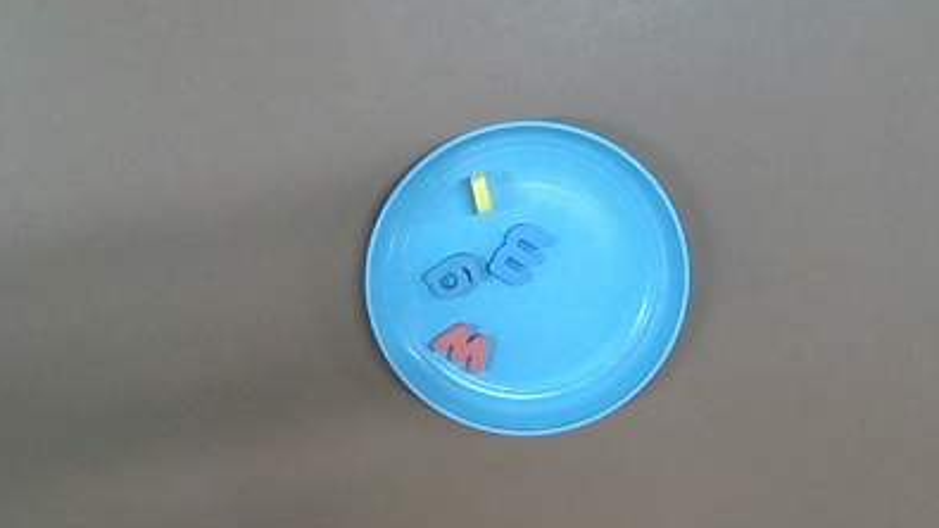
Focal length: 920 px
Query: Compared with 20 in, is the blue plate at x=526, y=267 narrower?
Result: yep
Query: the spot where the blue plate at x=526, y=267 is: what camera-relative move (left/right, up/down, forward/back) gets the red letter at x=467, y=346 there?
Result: 1.5 in to the right, 2.0 in up, 0.3 in back
